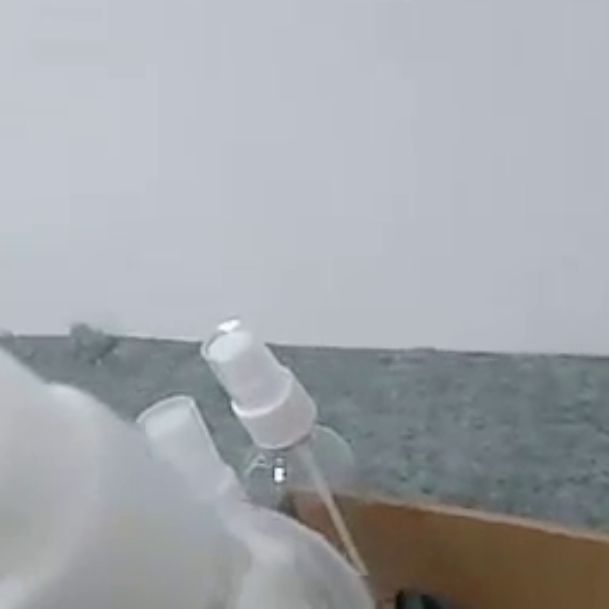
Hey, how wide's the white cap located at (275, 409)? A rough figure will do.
2 centimeters

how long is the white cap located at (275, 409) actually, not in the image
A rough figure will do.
4 centimeters

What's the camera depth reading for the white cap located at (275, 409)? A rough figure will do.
33 centimeters

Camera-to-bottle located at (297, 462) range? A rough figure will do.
35 centimeters

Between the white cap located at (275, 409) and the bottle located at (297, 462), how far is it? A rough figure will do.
3 centimeters

